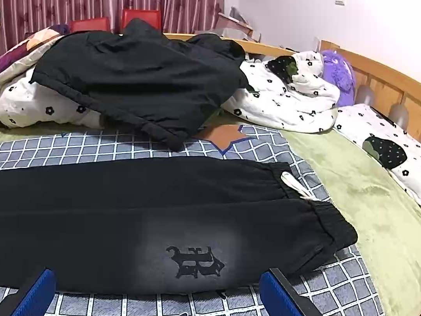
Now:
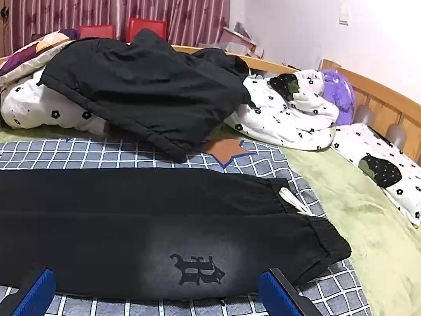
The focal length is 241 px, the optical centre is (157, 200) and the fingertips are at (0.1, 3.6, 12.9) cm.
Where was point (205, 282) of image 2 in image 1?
[203, 274]
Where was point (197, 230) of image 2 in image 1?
[194, 220]
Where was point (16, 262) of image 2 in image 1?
[14, 264]
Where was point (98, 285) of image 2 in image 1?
[94, 282]
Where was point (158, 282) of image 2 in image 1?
[155, 276]
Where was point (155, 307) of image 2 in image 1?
[153, 302]
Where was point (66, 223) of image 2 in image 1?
[61, 220]
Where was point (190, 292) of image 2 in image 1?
[188, 286]
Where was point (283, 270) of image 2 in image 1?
[284, 266]
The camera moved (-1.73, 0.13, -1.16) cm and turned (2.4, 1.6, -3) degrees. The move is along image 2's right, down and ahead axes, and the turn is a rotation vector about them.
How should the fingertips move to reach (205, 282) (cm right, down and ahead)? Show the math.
Same point in image 1: (203, 274)
Lens distortion: small
Without the rotation = (203, 274) rotated by (-2.4, -1.6, 3) degrees = (192, 287)
Disparity in x = 192 - 205 = -13 px
Pixels from centre = 192 - 157 = 35 px
Depth = (focal length × move right - pixels from centre × move ahead) / disparity = (241 × (-1.73) - 35 × (-1.16)) / (-13) = (-416.93 - (-40.6)) / (-13) = -376.33 / (-13) = 28.9 cm
Right of the camera ≈ 6.0 cm
Down from the camera ≈ 10.3 cm
Offset = (right, down, depth) - fingertips = (6.0, 10.3, 28.9) - (0.1, 3.6, 12.9) = (5.9, 6.7, 16.0) cm
Would the fingertips close on that exact spot? no
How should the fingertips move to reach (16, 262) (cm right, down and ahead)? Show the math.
Same point in image 1: (14, 264)
Lens distortion: too large to triangulate
Depth ≈ 29.5 cm
Right of the camera ≈ -20.4 cm
Down from the camera ≈ 8.9 cm
Offset = (right, down, depth) - fingertips = (-20.4, 8.9, 29.5) - (0.1, 3.6, 12.9) = (-20.5, 5.3, 16.6) cm
Would the fingertips close on that exact spot? no
